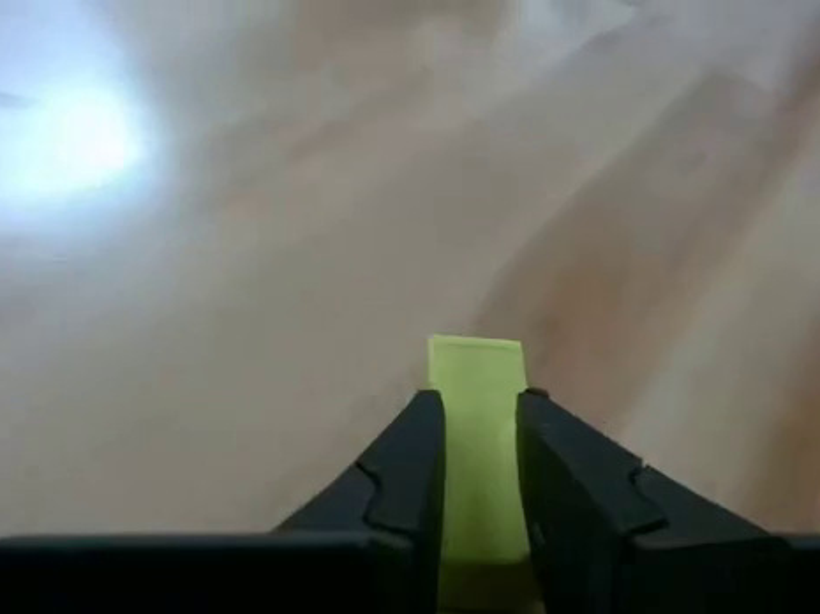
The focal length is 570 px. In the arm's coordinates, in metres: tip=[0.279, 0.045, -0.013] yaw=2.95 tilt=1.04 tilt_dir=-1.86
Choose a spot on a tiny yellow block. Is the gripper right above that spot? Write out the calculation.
Tiny yellow block: pixel (477, 440)
Spot straight below the gripper: (490, 422)
Gap right in the picture ≈ -0.004 m
Gap up in the picture ≈ -0.009 m
Picture right, in the arm's axes = (cos(yaw), sin(yaw)) = (cos(2.95), sin(2.95)) = (-0.982, 0.190)
Picture up, in the arm's axes = (-sin(yaw), cos(yaw)) = (-0.190, -0.982)
Move = gap right * picture right + gap up * picture up = -0.004 * (-0.982, 0.190) + (-0.009) * (-0.190, -0.982) = (0.006, 0.008) m
Goal = tip + move = (0.279, 0.045) + (0.006, 0.008) = (0.285, 0.053) m
Length of the move = sqrt(0.006^2 + 0.008^2) = 0.010 m
Lined up (within 0.02 m)? 0.010 < 0.02, so yes
